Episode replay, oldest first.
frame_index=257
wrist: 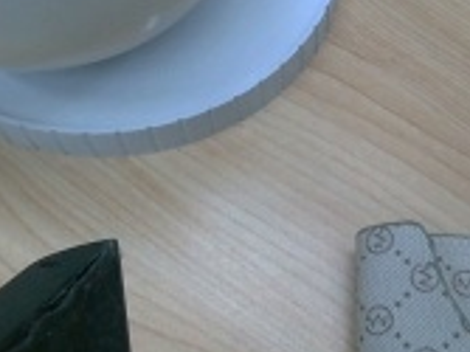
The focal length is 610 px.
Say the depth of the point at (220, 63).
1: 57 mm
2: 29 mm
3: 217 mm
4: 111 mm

3

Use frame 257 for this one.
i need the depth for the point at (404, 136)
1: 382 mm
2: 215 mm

2

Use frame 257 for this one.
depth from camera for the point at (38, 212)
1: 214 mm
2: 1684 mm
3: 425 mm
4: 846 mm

1

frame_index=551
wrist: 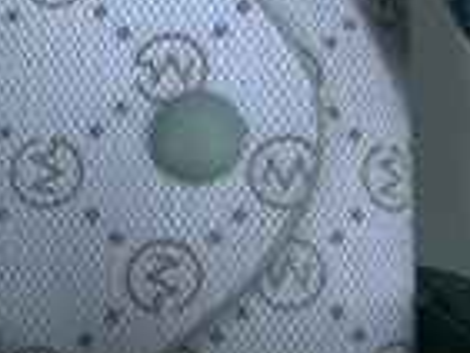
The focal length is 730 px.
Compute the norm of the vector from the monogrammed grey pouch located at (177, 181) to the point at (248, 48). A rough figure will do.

15 mm

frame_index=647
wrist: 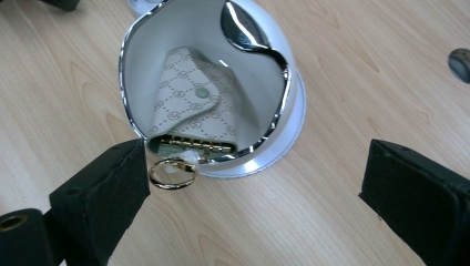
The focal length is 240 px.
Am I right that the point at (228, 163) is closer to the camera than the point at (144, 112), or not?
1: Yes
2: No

1

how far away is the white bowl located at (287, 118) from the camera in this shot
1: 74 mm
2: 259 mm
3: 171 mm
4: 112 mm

3

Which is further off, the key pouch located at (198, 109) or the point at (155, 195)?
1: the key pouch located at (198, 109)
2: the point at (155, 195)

2

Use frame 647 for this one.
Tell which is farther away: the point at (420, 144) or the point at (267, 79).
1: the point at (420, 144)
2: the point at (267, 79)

1

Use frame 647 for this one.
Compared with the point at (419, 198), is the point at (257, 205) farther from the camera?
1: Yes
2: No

1

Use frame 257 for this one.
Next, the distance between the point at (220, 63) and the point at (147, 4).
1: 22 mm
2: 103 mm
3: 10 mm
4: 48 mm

4

